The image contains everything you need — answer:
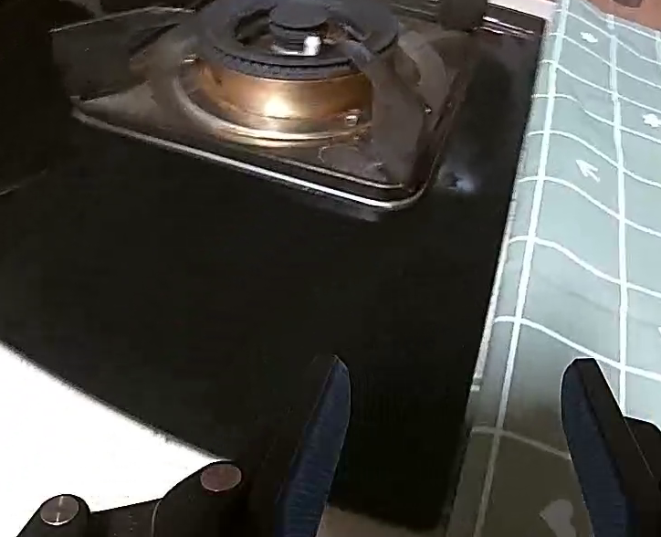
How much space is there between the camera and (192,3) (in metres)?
0.395

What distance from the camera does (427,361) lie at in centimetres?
20.0

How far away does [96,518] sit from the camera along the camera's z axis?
3.16 inches

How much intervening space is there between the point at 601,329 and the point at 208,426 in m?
0.156

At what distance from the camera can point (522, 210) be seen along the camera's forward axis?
0.813ft

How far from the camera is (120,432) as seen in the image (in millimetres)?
177

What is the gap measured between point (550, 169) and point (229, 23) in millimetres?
199

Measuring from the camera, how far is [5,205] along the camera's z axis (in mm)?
240

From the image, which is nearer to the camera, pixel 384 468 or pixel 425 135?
pixel 384 468

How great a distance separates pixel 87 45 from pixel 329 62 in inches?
5.14

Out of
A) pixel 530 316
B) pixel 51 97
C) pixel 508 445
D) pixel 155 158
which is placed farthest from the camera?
pixel 51 97

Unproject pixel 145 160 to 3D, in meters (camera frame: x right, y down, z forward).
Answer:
(-0.093, -0.051, 0.265)

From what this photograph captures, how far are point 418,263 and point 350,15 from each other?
0.566ft

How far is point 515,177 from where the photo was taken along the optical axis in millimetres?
271

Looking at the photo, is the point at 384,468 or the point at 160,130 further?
the point at 160,130

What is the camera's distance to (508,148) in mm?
288

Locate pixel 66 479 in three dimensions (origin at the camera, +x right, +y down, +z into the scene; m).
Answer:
(-0.091, 0.070, 0.163)

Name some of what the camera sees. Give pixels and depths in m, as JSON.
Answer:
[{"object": "black stovetop", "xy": [177, 245], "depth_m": 0.230}, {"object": "mat", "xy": [634, 245], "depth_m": 0.247}]
